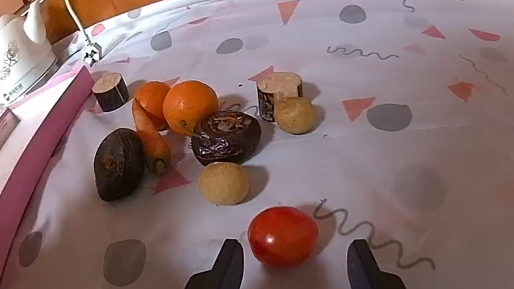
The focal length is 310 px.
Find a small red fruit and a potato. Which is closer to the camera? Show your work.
Small red fruit: pixel (282, 236), depth ≈ 12.6 cm
Potato: pixel (222, 182), depth ≈ 15.8 cm
Comparison: 12.6 < 15.8
Closer to the camera: small red fruit
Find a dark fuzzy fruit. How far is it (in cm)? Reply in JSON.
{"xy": [119, 164], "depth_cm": 17.1}
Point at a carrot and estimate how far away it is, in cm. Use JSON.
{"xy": [155, 148], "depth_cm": 19.0}
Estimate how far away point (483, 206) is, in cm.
13.8
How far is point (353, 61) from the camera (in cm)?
25.7
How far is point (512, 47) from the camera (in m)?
0.248
